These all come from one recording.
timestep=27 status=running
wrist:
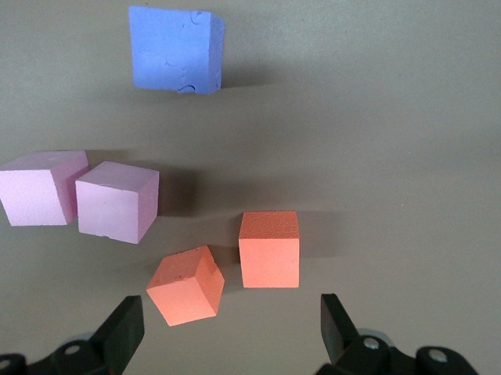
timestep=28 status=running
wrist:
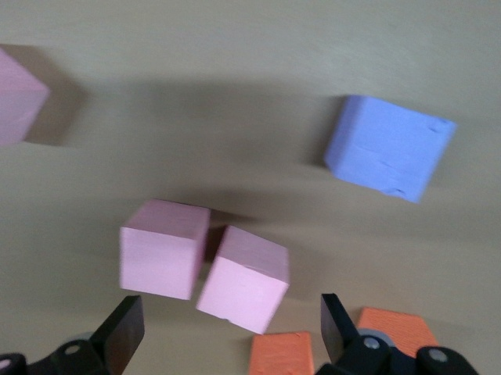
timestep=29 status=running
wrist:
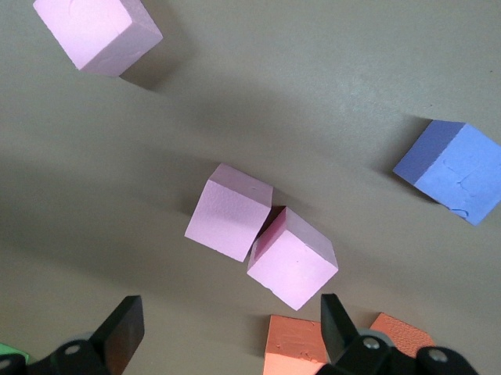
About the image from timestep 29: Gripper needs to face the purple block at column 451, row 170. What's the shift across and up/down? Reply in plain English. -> Lining the jaws up with the purple block at column 451, row 170 requires a translation of 16.7 centimeters right and 6.5 centimeters up.
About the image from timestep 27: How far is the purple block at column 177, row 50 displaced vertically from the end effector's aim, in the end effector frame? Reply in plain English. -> To line the gripper up with the purple block at column 177, row 50 in its own frame, it must move 15.7 centimeters up.
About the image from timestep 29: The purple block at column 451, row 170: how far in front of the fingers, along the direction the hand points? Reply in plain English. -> The remaining forward travel before the fingers are even with the purple block at column 451, row 170 is 7.5 centimeters.
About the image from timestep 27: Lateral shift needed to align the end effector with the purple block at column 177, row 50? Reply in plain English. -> Measured sideways from the fingers, the position of the purple block at column 177, row 50 is 4.6 centimeters left.
